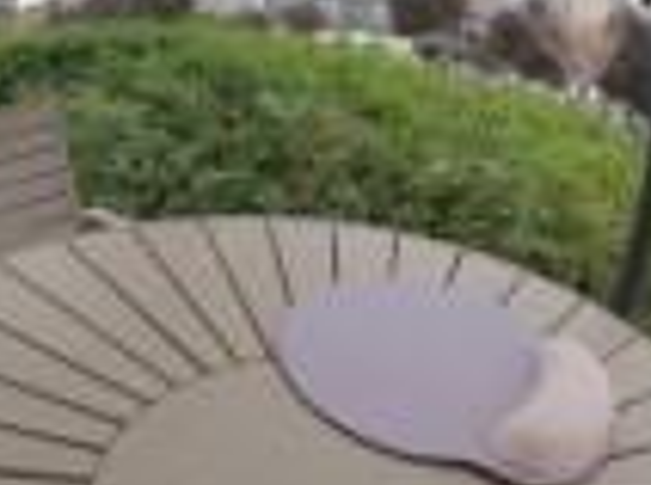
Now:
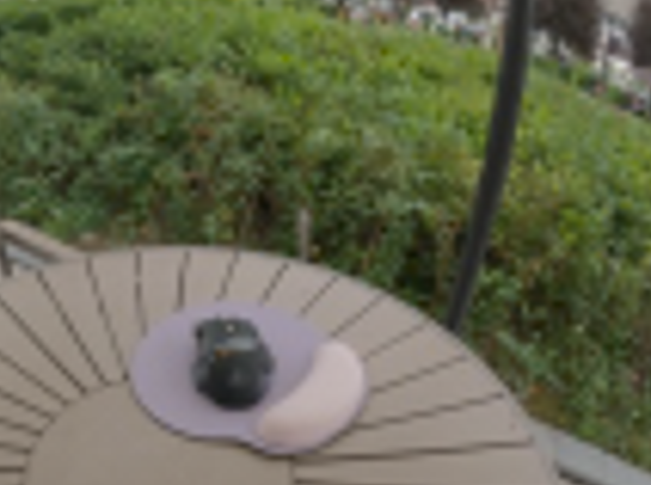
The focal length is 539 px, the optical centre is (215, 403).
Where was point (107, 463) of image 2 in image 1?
[248, 483]
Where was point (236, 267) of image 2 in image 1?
[400, 247]
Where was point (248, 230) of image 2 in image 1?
hidden
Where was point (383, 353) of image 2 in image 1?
[607, 364]
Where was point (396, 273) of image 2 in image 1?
hidden
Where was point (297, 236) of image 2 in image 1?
hidden
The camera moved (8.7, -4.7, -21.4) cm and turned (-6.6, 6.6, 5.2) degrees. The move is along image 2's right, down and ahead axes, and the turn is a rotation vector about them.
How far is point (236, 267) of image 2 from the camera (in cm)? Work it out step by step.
Same point in image 1: (400, 247)
Lens distortion: too large to triangulate
Depth by eye ≈ 73.4 cm
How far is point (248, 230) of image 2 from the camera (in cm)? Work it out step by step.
Same point in image 1: hidden, so can't triangulate
Depth by eye ≈ 198.5 cm
